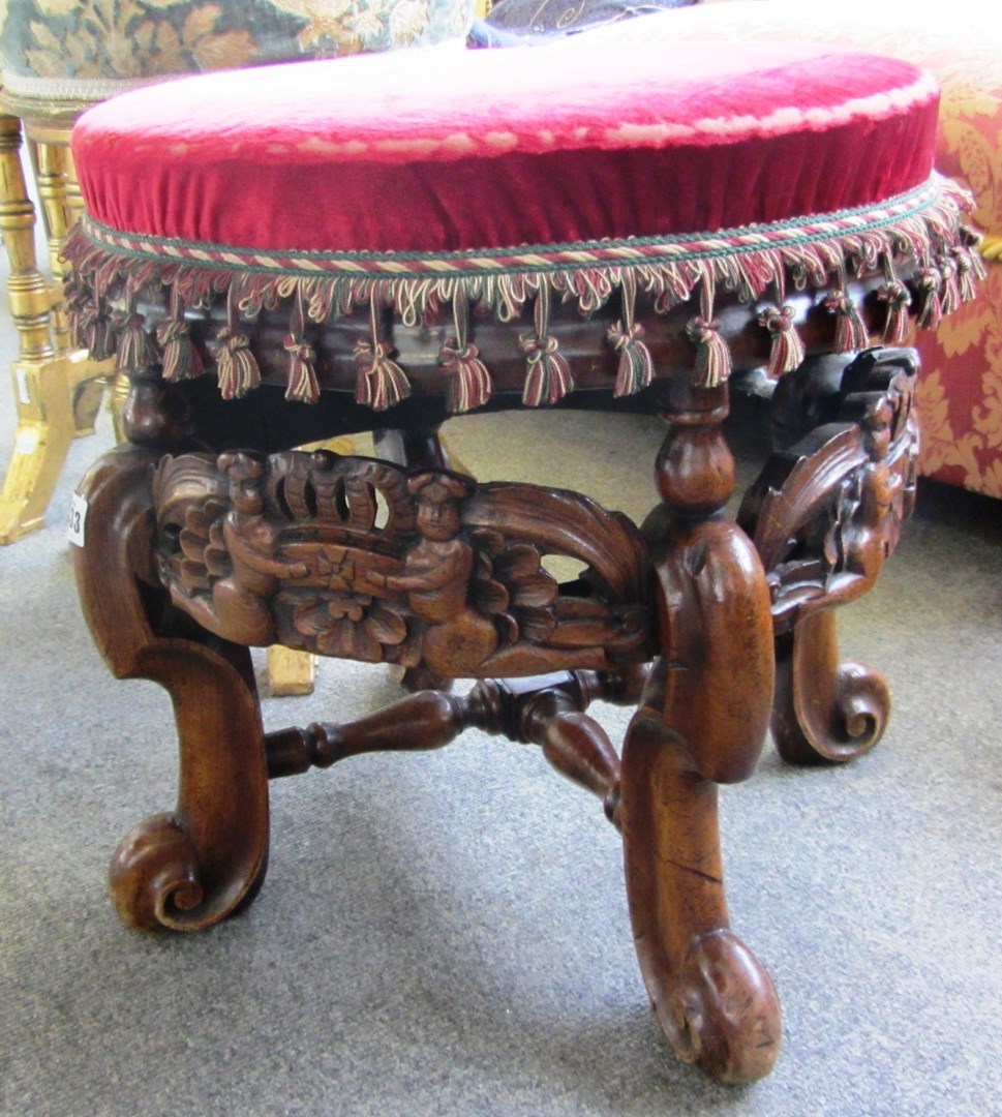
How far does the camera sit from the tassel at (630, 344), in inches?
35.1 inches

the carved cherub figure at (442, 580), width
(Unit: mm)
53 millimetres

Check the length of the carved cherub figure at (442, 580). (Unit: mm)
107 millimetres

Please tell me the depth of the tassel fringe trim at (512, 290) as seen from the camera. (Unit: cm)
88.2 centimetres

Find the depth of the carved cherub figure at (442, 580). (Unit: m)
0.953 metres

